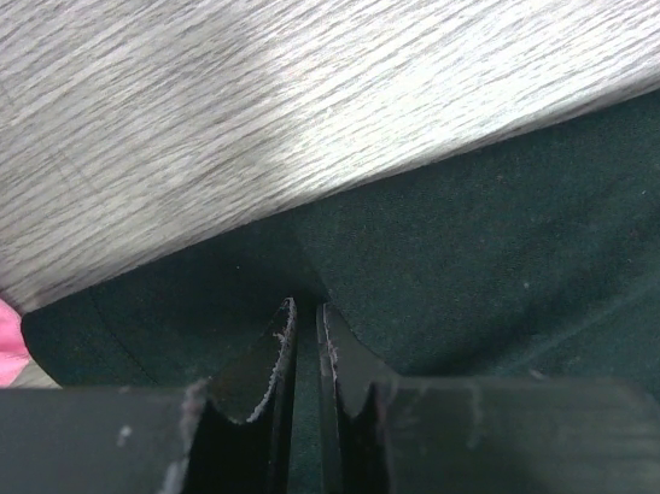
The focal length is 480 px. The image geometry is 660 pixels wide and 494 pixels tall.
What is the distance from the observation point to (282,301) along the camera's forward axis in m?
0.149

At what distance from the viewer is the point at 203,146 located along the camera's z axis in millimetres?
130

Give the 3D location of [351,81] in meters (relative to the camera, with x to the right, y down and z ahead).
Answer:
(0.006, -0.045, 0.129)

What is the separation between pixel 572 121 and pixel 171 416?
144 millimetres

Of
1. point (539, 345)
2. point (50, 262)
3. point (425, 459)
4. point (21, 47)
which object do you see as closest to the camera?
point (425, 459)

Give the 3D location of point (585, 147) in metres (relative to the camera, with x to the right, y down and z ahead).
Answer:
(0.076, -0.030, 0.141)

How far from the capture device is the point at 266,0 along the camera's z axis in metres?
0.119

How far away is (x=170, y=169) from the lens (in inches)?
5.17

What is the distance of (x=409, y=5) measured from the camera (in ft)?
0.408

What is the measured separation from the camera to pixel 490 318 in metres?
0.156

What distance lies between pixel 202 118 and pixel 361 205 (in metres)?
0.051

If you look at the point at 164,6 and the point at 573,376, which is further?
the point at 573,376

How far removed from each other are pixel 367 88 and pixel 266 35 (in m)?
0.030

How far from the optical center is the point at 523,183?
0.143 meters

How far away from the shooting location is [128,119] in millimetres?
125

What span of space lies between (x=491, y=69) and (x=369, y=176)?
45mm

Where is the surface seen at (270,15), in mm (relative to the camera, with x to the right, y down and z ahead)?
(-15, -59, 121)

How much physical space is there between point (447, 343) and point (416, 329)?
1.2 centimetres

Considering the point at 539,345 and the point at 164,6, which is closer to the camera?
the point at 164,6

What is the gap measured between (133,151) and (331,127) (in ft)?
0.180

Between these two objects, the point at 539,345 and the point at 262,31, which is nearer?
the point at 262,31

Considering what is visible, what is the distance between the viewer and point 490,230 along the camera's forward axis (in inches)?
5.77

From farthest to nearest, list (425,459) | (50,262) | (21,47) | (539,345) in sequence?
(539,345) > (50,262) > (21,47) > (425,459)
